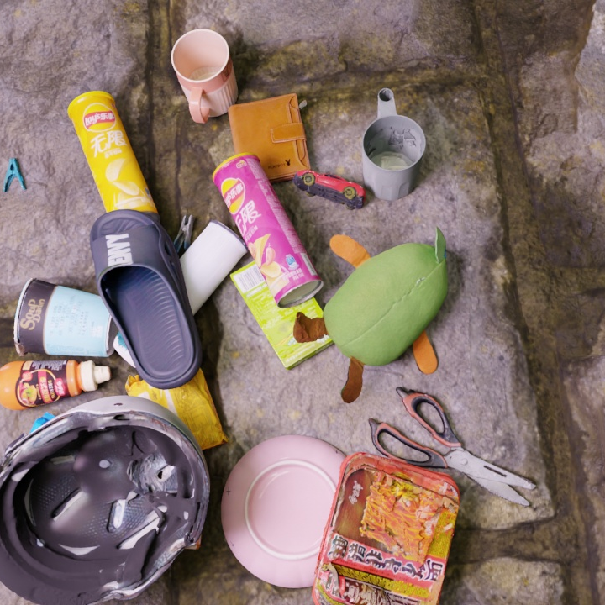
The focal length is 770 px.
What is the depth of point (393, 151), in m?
1.030
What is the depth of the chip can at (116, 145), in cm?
112.0
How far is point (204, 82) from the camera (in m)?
1.081
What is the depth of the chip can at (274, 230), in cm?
104.4
